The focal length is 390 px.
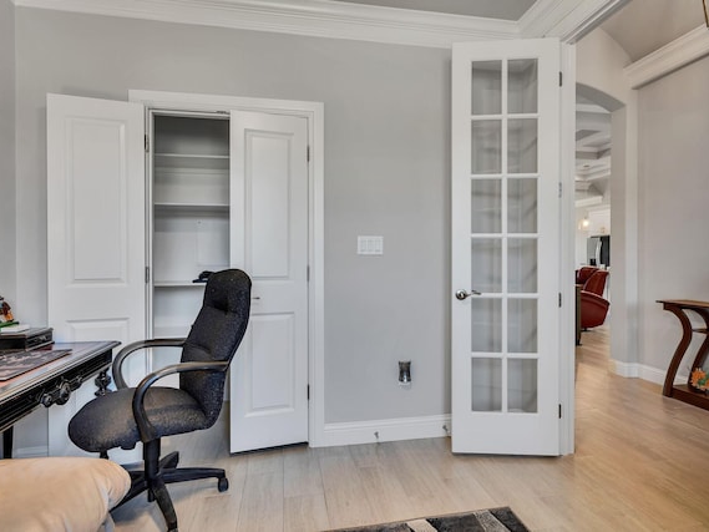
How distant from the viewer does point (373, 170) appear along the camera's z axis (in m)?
2.55

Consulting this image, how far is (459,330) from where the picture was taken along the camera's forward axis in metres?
2.35

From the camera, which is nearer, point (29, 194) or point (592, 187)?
point (29, 194)

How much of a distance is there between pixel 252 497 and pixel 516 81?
2750 mm

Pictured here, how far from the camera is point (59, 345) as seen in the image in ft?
6.76

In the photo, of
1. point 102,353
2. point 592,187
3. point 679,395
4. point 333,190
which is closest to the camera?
point 102,353

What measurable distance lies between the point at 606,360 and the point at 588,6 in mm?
3795

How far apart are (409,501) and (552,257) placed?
154 centimetres

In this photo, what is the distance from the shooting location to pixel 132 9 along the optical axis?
2.29m

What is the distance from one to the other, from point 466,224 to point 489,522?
153 centimetres

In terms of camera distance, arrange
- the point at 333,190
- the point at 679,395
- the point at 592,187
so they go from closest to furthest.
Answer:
the point at 333,190
the point at 679,395
the point at 592,187

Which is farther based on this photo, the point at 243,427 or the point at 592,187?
the point at 592,187

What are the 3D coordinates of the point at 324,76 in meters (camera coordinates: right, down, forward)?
(-0.19, -1.21, 2.50)

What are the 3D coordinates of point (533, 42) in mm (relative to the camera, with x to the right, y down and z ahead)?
(1060, -1316, 2273)

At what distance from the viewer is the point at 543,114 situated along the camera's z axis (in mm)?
2268

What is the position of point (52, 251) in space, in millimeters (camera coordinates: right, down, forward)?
(-1615, -80, 2130)

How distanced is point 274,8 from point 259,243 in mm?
1418

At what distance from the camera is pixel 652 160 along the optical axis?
12.0ft

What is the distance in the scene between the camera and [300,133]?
245 centimetres

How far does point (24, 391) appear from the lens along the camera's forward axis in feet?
4.72

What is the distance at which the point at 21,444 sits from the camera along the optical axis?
7.27ft

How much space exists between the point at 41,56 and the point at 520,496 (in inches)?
137

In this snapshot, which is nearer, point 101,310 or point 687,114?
point 101,310
